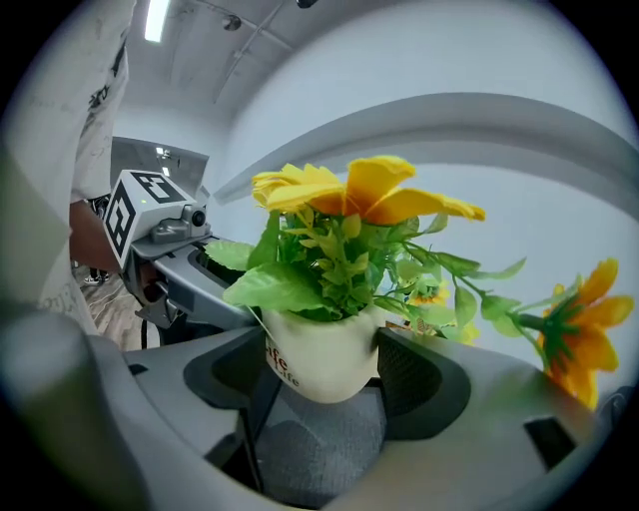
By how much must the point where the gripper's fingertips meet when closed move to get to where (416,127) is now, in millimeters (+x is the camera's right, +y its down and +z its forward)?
(353, -523, 290)

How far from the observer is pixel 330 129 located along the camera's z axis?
527 millimetres

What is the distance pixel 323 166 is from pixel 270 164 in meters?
0.472

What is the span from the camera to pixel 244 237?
1.373 metres

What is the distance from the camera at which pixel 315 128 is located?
1.754 ft

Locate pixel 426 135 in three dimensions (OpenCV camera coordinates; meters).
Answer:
(0.377, -0.435, 0.391)

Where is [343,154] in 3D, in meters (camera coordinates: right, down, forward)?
(0.105, -0.482, 0.632)

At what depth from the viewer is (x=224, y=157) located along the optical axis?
169.0 cm

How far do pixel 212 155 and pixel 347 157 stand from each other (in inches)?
103.34

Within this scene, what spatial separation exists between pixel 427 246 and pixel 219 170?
2614mm

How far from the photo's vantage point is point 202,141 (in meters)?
1.728

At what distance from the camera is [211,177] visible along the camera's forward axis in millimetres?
1994

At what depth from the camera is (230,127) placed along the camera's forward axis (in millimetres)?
1881

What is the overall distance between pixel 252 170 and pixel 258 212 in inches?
13.66

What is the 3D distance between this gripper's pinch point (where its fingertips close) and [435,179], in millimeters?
565

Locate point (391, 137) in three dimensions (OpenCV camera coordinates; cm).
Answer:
(27.9, -47.3, 47.8)

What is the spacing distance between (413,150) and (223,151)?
8.682 feet

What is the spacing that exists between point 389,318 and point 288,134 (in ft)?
3.035

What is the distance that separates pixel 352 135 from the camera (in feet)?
1.784

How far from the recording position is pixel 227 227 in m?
1.810
